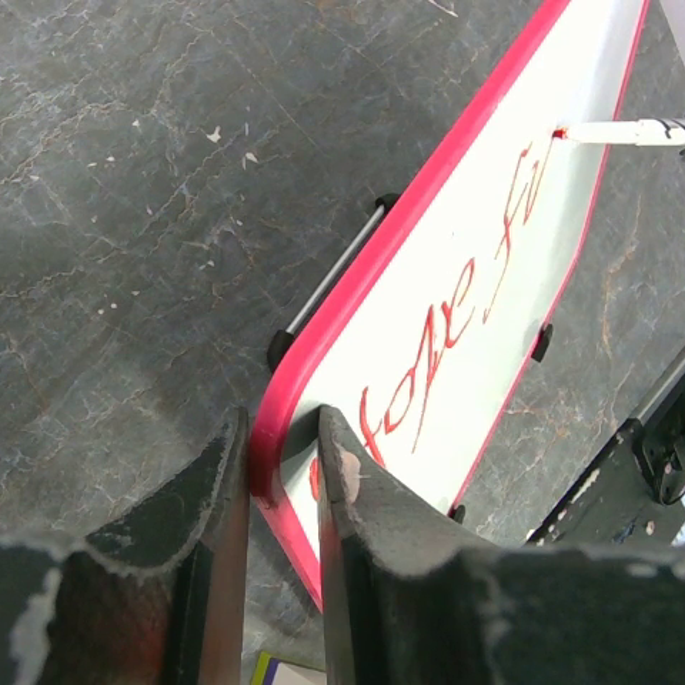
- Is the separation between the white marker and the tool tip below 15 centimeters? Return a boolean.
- False
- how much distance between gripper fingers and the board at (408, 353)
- 5.5 centimeters.
